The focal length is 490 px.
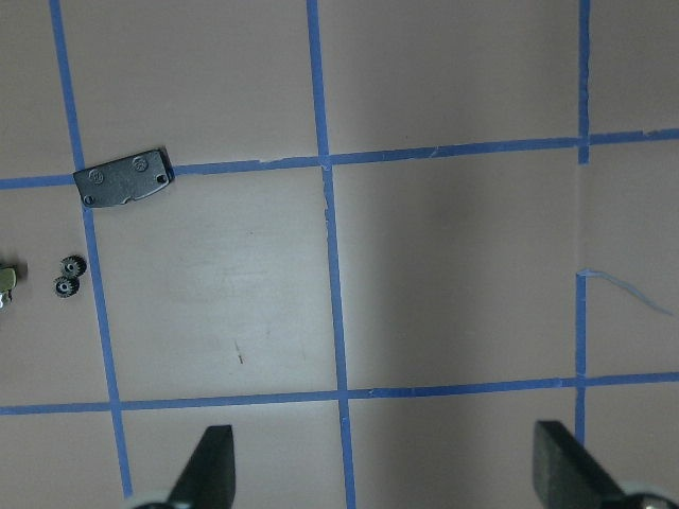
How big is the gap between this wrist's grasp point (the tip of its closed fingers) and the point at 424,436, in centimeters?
38.4

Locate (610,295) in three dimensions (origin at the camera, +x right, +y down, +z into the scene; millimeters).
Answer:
(263, 38, 483)

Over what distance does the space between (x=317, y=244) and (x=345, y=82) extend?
0.15 meters

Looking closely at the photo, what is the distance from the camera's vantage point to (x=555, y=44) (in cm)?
44.7

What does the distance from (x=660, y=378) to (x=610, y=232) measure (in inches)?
6.31

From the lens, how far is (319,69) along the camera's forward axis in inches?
18.03

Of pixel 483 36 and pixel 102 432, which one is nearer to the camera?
pixel 483 36

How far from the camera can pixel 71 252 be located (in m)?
0.49

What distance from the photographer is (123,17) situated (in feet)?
1.50

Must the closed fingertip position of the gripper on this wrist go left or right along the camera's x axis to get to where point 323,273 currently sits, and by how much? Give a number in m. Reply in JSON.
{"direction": "left", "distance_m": 0.032}

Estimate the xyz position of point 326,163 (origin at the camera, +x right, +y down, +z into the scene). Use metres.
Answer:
(-0.015, -0.089, 0.472)

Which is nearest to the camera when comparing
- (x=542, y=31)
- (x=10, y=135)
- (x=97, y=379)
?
(x=542, y=31)

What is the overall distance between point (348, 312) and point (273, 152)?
17.4cm

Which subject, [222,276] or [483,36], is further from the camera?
[222,276]

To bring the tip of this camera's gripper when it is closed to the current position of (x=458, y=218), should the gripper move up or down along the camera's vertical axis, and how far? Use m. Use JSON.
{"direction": "up", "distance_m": 0.094}

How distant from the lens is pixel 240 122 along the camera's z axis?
0.47 metres

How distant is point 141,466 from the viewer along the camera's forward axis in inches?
20.91

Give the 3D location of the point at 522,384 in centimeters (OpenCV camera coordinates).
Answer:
(18.3, 13.0, 50.1)

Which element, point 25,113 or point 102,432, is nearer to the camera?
point 25,113

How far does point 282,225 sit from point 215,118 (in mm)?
119

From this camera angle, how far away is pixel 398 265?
0.49 meters

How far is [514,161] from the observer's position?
1.526ft

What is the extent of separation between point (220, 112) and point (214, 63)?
1.78 inches

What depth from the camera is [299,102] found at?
463mm

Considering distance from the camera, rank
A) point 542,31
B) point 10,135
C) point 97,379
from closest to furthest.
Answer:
point 542,31
point 10,135
point 97,379

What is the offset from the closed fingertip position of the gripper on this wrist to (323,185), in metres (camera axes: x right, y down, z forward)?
(-0.031, -0.127, 0.315)

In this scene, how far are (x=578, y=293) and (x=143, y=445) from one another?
1.567 ft
